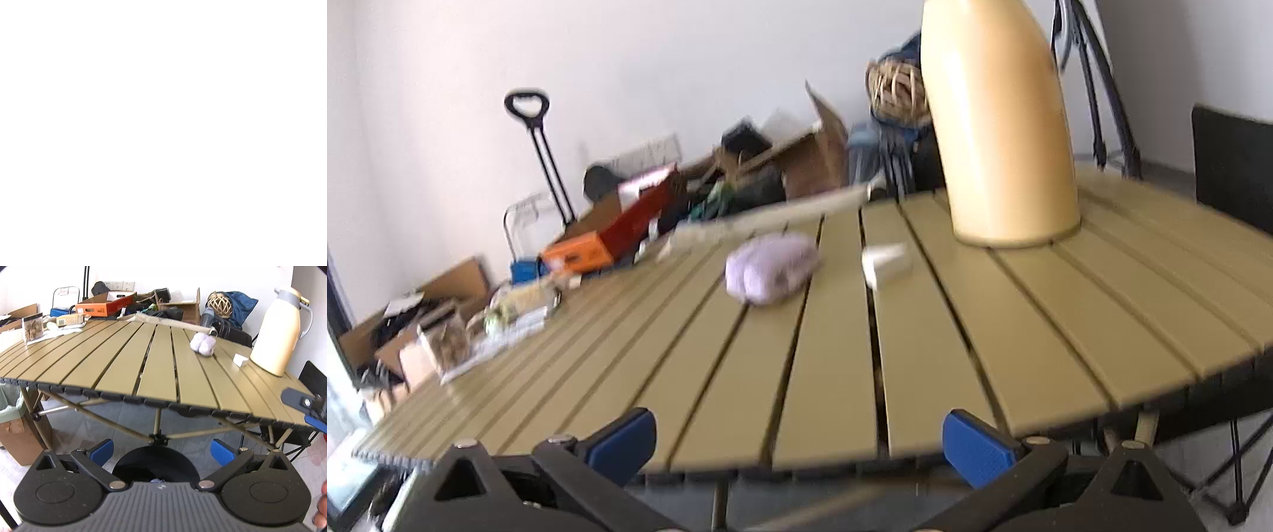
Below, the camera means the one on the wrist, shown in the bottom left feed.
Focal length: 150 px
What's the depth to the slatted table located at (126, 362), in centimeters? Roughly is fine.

27cm.

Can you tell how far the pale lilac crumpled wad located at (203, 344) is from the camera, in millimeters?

356mm.

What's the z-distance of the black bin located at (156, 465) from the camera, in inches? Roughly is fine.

18in.

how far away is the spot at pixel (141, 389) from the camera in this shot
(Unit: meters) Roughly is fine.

0.21m.

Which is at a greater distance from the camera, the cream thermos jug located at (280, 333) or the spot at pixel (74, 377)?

The cream thermos jug located at (280, 333).

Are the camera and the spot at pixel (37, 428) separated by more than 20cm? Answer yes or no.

Yes.

